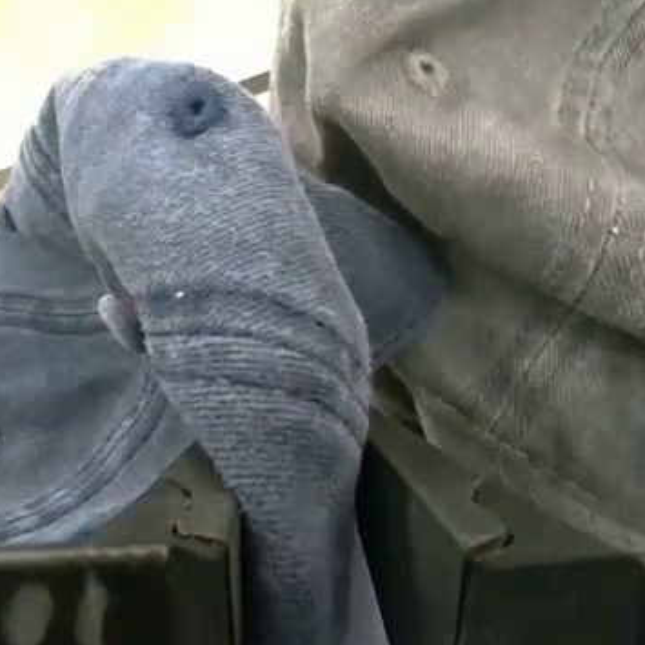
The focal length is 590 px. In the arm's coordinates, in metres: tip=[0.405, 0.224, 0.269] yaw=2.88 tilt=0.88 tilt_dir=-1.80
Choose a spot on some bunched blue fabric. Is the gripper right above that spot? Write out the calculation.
Bunched blue fabric: at (253, 358)
Going straight down, the gripper lands at: (311, 428)
Gap right in the picture ≈ -0.010 m
Gap up in the picture ≈ -0.003 m
Picture right, in the arm's axes = (cos(yaw), sin(yaw)) = (cos(2.88), sin(2.88)) = (-0.966, 0.259)
Picture up, in the arm's axes = (-sin(yaw), cos(yaw)) = (-0.259, -0.966)
Move = gap right * picture right + gap up * picture up = -0.010 * (-0.966, 0.259) + (-0.003) * (-0.259, -0.966) = (0.010, 0.000) m
New position = tip + move = (0.405, 0.224) + (0.010, 0.000) = (0.415, 0.224) m
Distance to move = sqrt(0.010^2 + 0.000^2) = 0.010 m
Lined up (within 0.02 m)? 0.010 < 0.02, so yes
